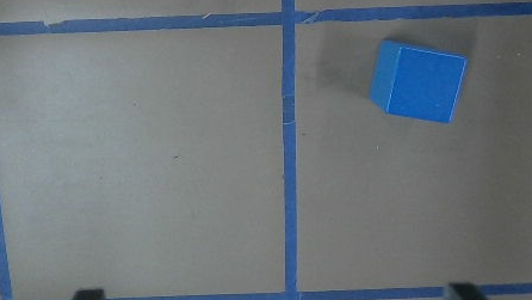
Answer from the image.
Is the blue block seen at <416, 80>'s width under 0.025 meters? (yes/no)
No.

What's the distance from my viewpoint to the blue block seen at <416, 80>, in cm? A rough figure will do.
39

